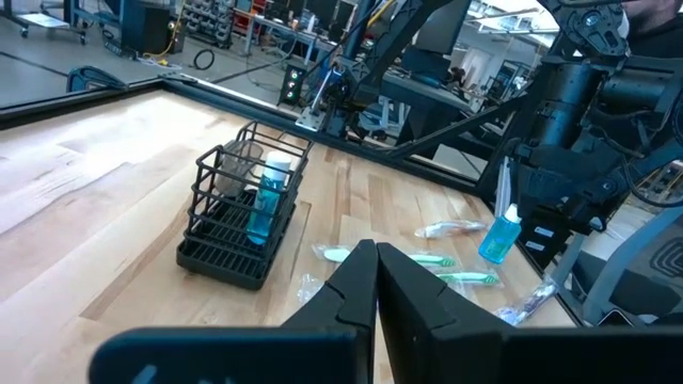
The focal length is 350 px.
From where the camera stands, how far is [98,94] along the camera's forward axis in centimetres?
55.3

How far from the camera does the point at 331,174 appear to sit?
0.630 metres

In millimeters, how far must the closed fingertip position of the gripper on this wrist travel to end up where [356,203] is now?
454

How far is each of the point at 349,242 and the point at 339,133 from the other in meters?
0.365

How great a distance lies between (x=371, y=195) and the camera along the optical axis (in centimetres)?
60.9

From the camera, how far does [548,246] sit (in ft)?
2.813

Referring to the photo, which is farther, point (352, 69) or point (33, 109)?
point (352, 69)

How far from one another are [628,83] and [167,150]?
593 mm

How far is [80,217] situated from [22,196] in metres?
0.057

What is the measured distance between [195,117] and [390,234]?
425 millimetres

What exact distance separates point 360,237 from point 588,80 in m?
0.342

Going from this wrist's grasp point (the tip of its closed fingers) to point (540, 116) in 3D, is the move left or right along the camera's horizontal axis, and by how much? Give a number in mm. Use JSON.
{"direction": "right", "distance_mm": 249}

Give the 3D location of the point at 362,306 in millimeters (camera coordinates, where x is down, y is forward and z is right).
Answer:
(21, 65, 3)

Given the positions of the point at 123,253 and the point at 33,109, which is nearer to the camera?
the point at 123,253

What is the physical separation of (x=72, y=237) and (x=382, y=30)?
0.564 meters

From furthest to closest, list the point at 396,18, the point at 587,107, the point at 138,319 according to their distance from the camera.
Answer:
the point at 396,18 → the point at 587,107 → the point at 138,319

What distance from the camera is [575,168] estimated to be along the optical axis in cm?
45.1

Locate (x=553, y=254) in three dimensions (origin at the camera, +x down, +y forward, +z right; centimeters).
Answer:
(14.9, 86.4, 52.6)

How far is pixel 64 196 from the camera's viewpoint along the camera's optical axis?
351 mm

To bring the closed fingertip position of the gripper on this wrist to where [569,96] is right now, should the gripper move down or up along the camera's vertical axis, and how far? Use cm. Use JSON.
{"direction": "up", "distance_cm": 14.1}

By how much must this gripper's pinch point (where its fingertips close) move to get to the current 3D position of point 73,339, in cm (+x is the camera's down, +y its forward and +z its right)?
(8.4, 13.4, -20.4)

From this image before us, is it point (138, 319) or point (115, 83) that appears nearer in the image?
point (138, 319)

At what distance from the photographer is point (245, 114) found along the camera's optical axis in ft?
2.465

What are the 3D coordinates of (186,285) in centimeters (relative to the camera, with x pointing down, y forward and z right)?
(8.1, 31.0, -14.3)

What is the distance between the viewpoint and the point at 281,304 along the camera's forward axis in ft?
1.089

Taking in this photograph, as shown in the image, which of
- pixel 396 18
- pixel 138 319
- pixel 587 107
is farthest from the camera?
pixel 396 18

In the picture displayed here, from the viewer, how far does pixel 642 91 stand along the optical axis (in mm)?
376
